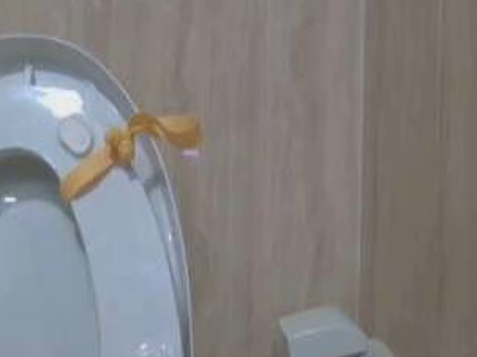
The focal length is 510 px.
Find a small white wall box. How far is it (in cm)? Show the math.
Location: (323, 335)
Opposite edges: (287, 343), (356, 326)
Span in the image = sqrt((356 - 287)^2 + (343 - 326)^2) = 71 px
Real span: about 10.2 cm
Distance = focal length * real span / span in the image = 510 * 10.2 / 71 = 73.3 cm
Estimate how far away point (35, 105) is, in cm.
54.5
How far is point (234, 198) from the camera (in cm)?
83.9
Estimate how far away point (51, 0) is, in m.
0.799
